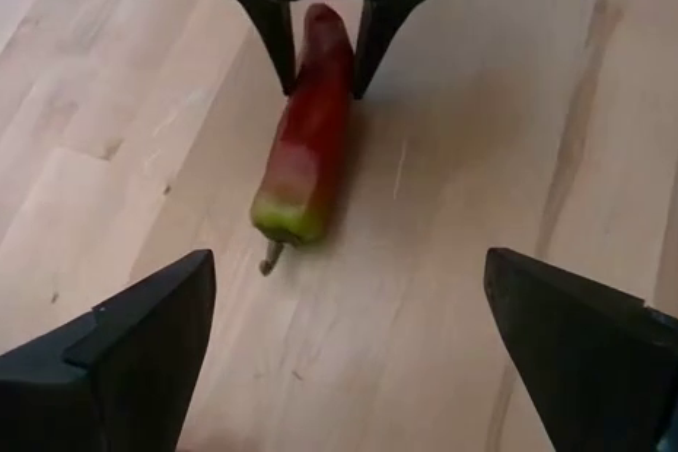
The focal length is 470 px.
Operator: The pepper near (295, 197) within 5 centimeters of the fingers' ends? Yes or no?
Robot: no
